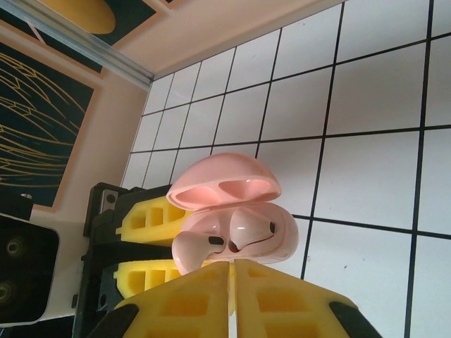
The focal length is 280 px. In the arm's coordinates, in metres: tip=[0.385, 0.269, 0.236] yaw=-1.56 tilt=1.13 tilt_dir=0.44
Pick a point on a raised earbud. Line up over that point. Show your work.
Raised earbud: pixel (197, 248)
Going straight down, the gripper lands at: (402, 300)
Gap right in the picture ≈ -0.015 m
Gap up in the picture ≈ 0.011 m
Picture right, in the arm's axes = (cos(yaw), sin(yaw)) = (cos(-1.56), sin(-1.56)) = (0.011, -1.000)
Picture up, in the arm's axes = (-sin(yaw), cos(yaw)) = (1.000, 0.011)
Move = gap right × picture right + gap up × picture up = -0.015 × (0.011, -1.000) + 0.011 × (1.000, 0.011) = (0.011, 0.015) m
Goal = tip + move = (0.385, 0.269) + (0.011, 0.015) = (0.396, 0.284) m
Length of the move = √(0.011² + 0.015²) = 0.019 m
Lined up to begin with (within 0.02 m)? 0.019 < 0.02, so yes
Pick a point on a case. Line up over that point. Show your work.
Case: pixel (282, 232)
Going straight down, the gripper lands at: (402, 300)
Gap right in the picture ≈ 0.009 m, ignoring height (the point only appears left of the landing spot because of the viewpoint)
Gap up in the picture ≈ 0.017 m
Picture right, in the arm's axes = (cos(yaw), sin(yaw)) = (cos(-1.56), sin(-1.56)) = (0.011, -1.000)
Picture up, in the arm's axes = (-sin(yaw), cos(yaw)) = (1.000, 0.011)
Move = gap right × picture right + gap up × picture up = 0.009 × (0.011, -1.000) + 0.017 × (1.000, 0.011) = (0.017, -0.009) m
Goal = tip + move = (0.385, 0.269) + (0.017, -0.009) = (0.402, 0.260) m
Length of the move = √(0.017² + (-0.009)²) = 0.019 m
Lined up to begin with (within 0.02 m)? 0.019 < 0.02, so yes
